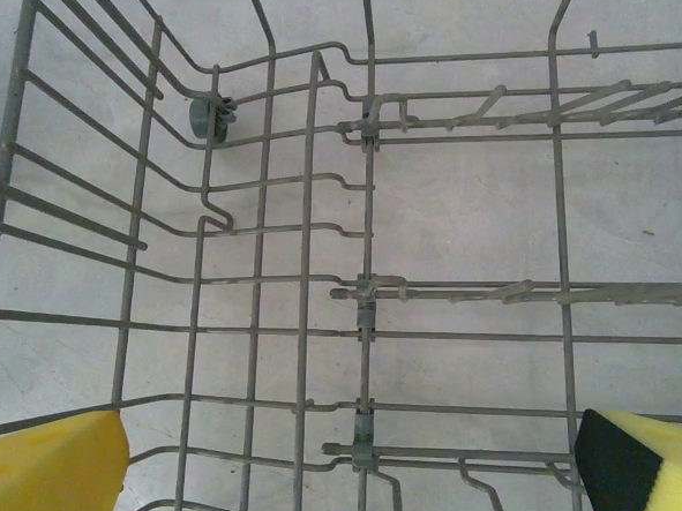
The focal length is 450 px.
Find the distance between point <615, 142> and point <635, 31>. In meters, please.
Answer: About 0.083m.
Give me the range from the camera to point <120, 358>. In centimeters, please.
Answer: About 22.2cm.
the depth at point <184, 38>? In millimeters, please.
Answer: Its depth is about 360mm.
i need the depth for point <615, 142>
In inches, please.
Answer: Around 11.6in.
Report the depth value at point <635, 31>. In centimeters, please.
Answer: 30.8cm, roughly.
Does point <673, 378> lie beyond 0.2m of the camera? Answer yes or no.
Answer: Yes.
